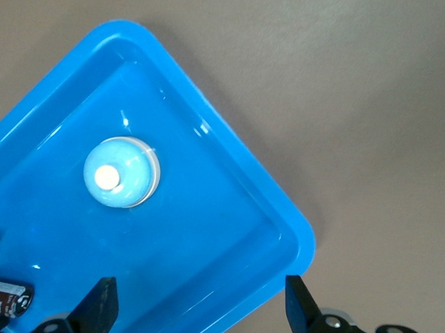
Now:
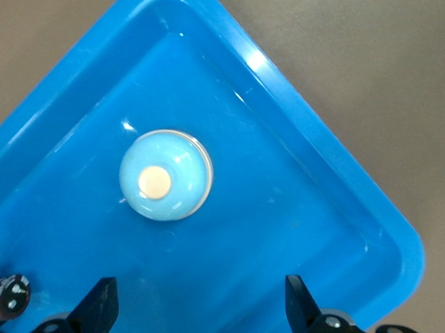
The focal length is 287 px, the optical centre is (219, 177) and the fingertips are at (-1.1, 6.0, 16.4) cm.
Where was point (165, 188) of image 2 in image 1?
[115, 182]
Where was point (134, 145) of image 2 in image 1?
[96, 148]
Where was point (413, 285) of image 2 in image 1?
[306, 263]
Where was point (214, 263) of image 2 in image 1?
[162, 245]
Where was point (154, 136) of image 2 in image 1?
[112, 142]
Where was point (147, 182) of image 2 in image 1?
[101, 177]
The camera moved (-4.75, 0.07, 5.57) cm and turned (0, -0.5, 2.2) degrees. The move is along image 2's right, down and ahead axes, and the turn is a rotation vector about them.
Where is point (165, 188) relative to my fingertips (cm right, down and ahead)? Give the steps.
Match in image 1: (115, 182)
Lens distortion: small
With the camera's turn undone = (115, 182) rotated by (0, 0.5, -2.2) degrees = (118, 186)
Shift in x = 118 - 165 = -47 px
Pixels from centre = 118 - 219 = -101 px
Depth = (focal length * move right - pixels from centre * move ahead) / shift = (287 * (-4.75) - (-101) * 5.57) / (-47) = (-1363.25 - (-562.57)) / (-47) = -800.68 / (-47) = 17.0 cm
Right of the camera = (x - centre x) * depth / focal length = (165 - 219) * 17.0 / 287 = -3.2 cm
Down from the camera = (y - centre y) * depth / focal length = (188 - 177) * 17.0 / 287 = 0.7 cm
Offset = (right, down, depth) - fingertips = (-3.2, 0.7, 17.0) - (-1.1, 6.0, 16.4) = (-2.1, -5.3, 0.6) cm
Between the fingers? no
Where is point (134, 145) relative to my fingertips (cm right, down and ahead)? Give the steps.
Match in image 1: (96, 148)
Lens distortion: small
With the camera's turn undone = (96, 148) rotated by (0, 0.5, -2.2) degrees = (98, 153)
Shift in x = 98 - 134 = -36 px
Pixels from centre = 98 - 219 = -121 px
Depth = (focal length * move right - pixels from centre * move ahead) / shift = (287 * (-4.75) - (-121) * 5.57) / (-36) = (-1363.25 - (-673.97)) / (-36) = -689.28 / (-36) = 19.1 cm
Right of the camera = (x - centre x) * depth / focal length = (134 - 219) * 19.1 / 287 = -5.7 cm
Down from the camera = (y - centre y) * depth / focal length = (145 - 177) * 19.1 / 287 = -2.1 cm
Offset = (right, down, depth) - fingertips = (-5.7, -2.1, 19.1) - (-1.1, 6.0, 16.4) = (-4.6, -8.1, 2.7) cm
Between the fingers? no
